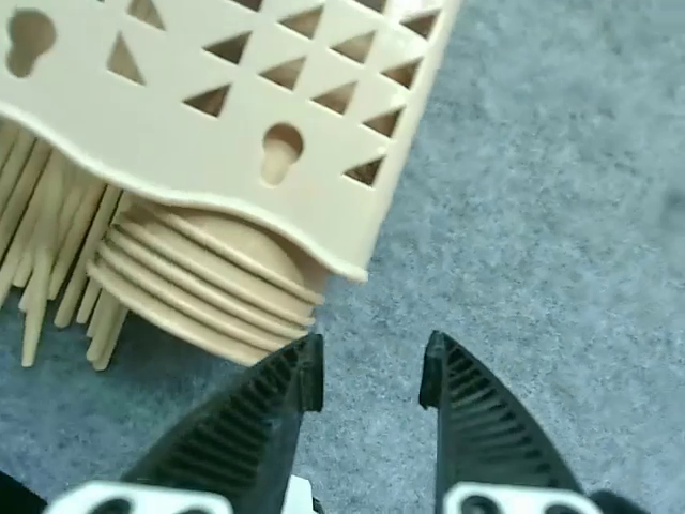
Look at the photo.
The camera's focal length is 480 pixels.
What is the distance between the camera and the point at column 595, row 48? No need to be exact. Reply in plain English.
=> Measured from the camera, the point at column 595, row 48 is 0.22 meters away.
What is the distance between the camera and the point at column 576, row 62? No need to be exact. Reply in plain English.
=> Measured from the camera, the point at column 576, row 62 is 0.22 meters away.
What is the distance between the camera and the point at column 591, row 228? No need to be exact. Reply in plain English.
=> Measured from the camera, the point at column 591, row 228 is 0.23 meters away.
What is the distance between the camera and the point at column 654, row 216? No need to be exact. Reply in plain English.
=> Measured from the camera, the point at column 654, row 216 is 0.23 meters away.
What is the distance between the camera and the point at column 582, row 256? No need to be exact. Reply in plain English.
=> Measured from the camera, the point at column 582, row 256 is 0.23 meters away.
What is the distance between the camera and the point at column 42, row 297? No need to be exact. Reply in plain English.
=> Measured from the camera, the point at column 42, row 297 is 0.20 meters away.
Determine whether the point at column 626, row 155 is located at a distance greater than 0.38 meters from the camera.
=> No.
What's the distance between the point at column 626, row 155 and the point at column 591, row 228? No need to be exact. Reply in plain English.
=> A string stretched from the point at column 626, row 155 to the point at column 591, row 228 would measure 0.04 meters.
